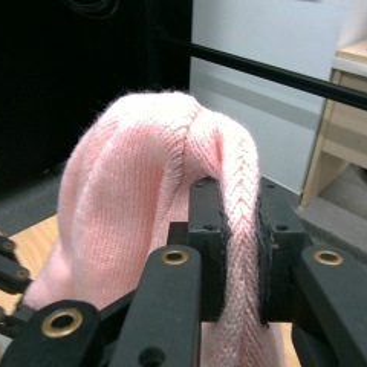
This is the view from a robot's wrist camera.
Find the depth of the surface at (315,298).
a. 0.11 m
b. 0.06 m
Answer: b.
distance camera the surface at (150,133)
a. 0.37 m
b. 0.11 m
c. 0.20 m
Answer: b.
From the camera's point of view, is the surface at (74,68) more than 3 m away?
a. No
b. Yes
Answer: a.
Answer this for the image: the surface at (51,222) closer to the camera than the surface at (216,47)?
a. No
b. Yes
Answer: b.
